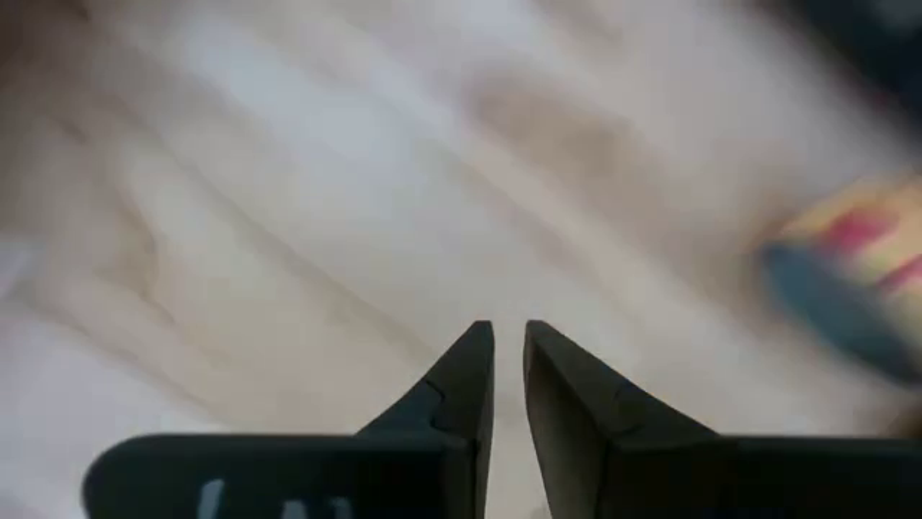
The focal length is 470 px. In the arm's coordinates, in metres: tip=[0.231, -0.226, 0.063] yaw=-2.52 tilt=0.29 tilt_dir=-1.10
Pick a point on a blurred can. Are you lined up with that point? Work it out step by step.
Blurred can: at (844, 274)
Spot straight below the gripper: (486, 295)
Gap right in the image ~ 0.145 m
Gap up in the image ~ 0.008 m
Image right, in the arm's axes = (cos(yaw), sin(yaw)) = (cos(-2.52), sin(-2.52)) = (-0.813, -0.582)
Image up, in the arm's axes = (-sin(yaw), cos(yaw)) = (0.582, -0.813)
Move = gap right * image right + gap up * image up = 0.145 * (-0.813, -0.582) + 0.008 * (0.582, -0.813) = (-0.113, -0.091) m
Target = tip + move = (0.231, -0.226) + (-0.113, -0.091) = (0.118, -0.317) m
Length of the move = sqrt((-0.113)**2 + (-0.091)**2) = 0.145 m
Lined up (within 0.02 m)? 0.145 >= 0.02, so no
